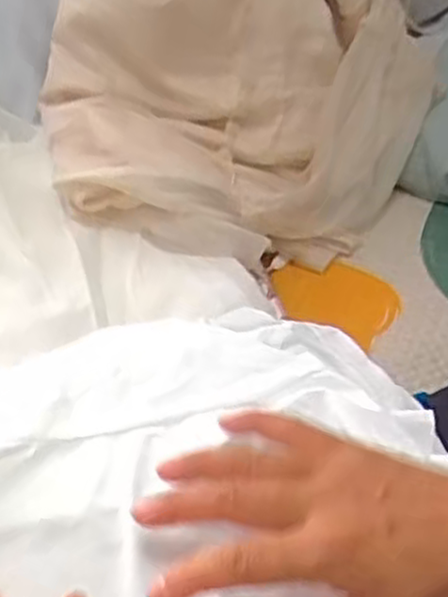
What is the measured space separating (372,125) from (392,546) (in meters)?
0.480

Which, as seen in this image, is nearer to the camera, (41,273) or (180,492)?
(180,492)

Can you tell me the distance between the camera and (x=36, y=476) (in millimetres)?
354

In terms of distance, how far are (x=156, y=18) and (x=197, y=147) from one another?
9.4 centimetres

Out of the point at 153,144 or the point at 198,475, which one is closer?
the point at 198,475

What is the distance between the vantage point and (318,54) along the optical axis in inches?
26.39

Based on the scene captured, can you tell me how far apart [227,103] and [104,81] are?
0.100 meters

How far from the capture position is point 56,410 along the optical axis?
392 mm

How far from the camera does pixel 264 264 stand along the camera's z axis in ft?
2.179

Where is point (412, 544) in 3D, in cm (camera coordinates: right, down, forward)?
(7.1, 9.3, 26.9)

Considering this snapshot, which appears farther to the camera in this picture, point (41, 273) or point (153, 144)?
point (153, 144)

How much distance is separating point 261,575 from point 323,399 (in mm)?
128

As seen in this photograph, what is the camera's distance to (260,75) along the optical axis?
64.8 centimetres

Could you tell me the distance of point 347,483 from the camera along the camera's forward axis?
288mm

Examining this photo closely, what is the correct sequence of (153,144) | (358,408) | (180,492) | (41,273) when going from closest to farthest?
(180,492) → (358,408) → (41,273) → (153,144)

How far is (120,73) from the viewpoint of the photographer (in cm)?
64.5

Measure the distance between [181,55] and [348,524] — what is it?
0.447m

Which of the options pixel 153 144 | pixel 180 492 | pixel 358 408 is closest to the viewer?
pixel 180 492

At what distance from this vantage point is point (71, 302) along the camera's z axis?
1.789 feet

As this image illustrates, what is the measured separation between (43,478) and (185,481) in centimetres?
8.5

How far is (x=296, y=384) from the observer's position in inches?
15.38

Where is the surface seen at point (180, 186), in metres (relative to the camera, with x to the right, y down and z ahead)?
(-0.033, -0.080, 0.608)

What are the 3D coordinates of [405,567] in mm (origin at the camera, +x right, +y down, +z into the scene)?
(68, 100, 265)
